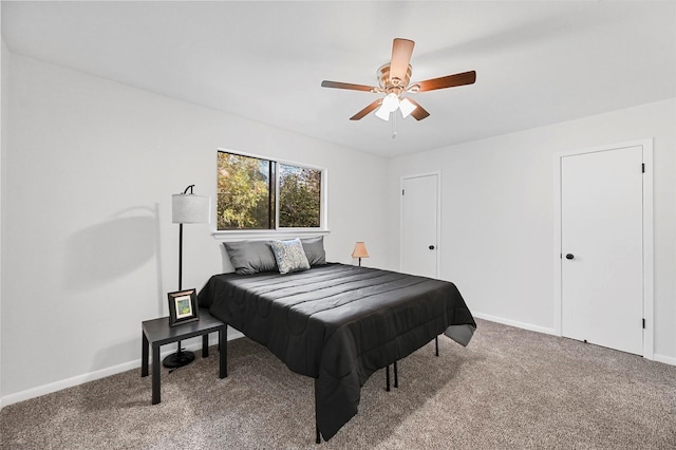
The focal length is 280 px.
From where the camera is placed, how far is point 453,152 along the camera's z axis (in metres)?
4.20

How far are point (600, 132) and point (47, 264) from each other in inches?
208

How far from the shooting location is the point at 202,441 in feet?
5.42

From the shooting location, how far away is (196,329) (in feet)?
7.30

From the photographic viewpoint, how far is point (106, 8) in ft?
5.29

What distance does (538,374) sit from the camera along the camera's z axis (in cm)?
241

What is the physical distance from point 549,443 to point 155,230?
3.33 meters

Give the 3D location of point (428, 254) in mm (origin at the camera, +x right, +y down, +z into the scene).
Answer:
(1454, 468, 4523)

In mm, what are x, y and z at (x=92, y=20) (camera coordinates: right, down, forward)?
(-1493, -1243, 1709)

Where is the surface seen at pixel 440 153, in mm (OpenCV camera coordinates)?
(1593, -1103, 4348)

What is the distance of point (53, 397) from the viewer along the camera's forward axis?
2055 millimetres

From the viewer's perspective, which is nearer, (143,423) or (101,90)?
(143,423)

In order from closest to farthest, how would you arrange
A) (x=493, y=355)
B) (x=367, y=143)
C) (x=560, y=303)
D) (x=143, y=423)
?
(x=143, y=423), (x=493, y=355), (x=560, y=303), (x=367, y=143)

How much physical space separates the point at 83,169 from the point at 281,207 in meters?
1.97

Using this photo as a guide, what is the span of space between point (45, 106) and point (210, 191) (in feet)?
4.38

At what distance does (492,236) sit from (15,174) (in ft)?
15.7

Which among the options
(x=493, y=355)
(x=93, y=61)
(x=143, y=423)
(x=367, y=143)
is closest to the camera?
(x=143, y=423)

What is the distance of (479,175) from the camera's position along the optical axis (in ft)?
12.9

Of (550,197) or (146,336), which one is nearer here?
(146,336)

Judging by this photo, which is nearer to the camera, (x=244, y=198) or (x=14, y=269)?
(x=14, y=269)

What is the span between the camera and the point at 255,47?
1.93 m

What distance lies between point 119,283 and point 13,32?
1862mm

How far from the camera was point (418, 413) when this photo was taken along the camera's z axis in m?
1.90
